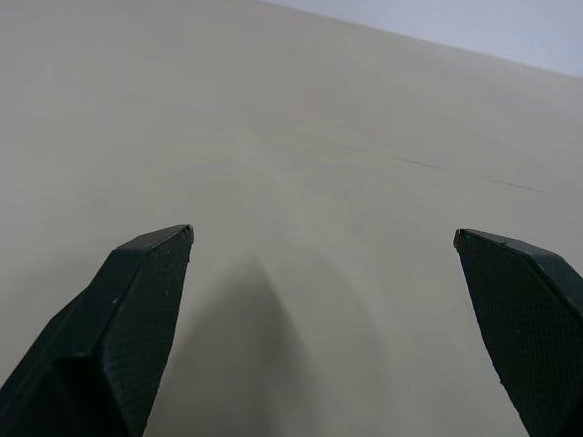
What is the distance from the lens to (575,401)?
5.9 centimetres

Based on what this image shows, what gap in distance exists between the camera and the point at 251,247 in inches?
5.51

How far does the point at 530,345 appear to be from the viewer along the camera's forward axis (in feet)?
0.229

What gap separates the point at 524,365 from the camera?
71 millimetres

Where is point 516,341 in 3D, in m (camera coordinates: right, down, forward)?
(0.044, 0.024, 0.075)

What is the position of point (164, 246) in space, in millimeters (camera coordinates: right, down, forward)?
(-26, 6, 81)

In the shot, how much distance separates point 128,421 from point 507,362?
0.071 meters

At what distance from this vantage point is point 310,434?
0.320 feet

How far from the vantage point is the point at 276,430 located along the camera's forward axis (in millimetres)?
96

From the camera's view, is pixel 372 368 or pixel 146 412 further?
pixel 372 368

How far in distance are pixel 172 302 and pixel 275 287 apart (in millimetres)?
49

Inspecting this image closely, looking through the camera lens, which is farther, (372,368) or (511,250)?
(372,368)

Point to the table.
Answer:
(299, 127)

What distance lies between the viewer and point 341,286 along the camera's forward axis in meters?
0.136

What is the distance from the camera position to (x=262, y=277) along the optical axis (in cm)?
13.2

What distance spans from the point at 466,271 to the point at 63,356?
0.085 meters

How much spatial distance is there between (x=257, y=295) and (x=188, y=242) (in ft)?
0.120

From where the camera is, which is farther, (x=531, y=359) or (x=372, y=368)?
(x=372, y=368)
